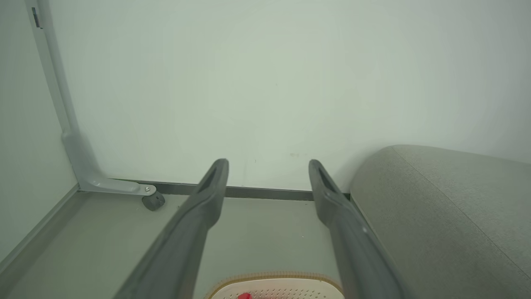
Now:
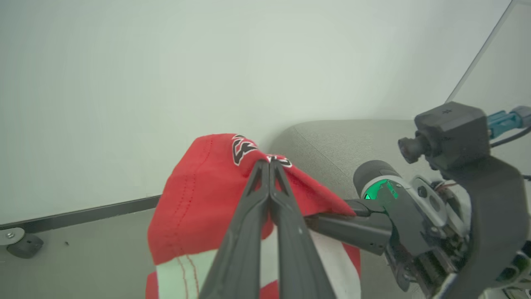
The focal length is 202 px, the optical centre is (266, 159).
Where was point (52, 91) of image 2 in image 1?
[203, 88]
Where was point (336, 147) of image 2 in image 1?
[444, 173]
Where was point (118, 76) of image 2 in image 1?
[249, 82]
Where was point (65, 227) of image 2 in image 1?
[180, 195]
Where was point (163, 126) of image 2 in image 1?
[270, 128]
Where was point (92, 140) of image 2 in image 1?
[218, 130]
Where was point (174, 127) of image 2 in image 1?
[278, 130]
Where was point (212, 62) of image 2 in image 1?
[323, 76]
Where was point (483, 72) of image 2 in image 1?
out of view
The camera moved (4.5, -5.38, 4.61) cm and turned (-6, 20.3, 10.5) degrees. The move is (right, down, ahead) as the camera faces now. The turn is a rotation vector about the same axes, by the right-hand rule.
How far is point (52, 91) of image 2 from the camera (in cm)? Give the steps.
Same point in image 1: (203, 88)
Lens distortion: too large to triangulate
Depth by eye: about 35.7 cm
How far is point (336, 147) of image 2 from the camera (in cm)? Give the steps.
Same point in image 1: (444, 173)
Lens distortion: too large to triangulate
Depth by eye: about 57.9 cm
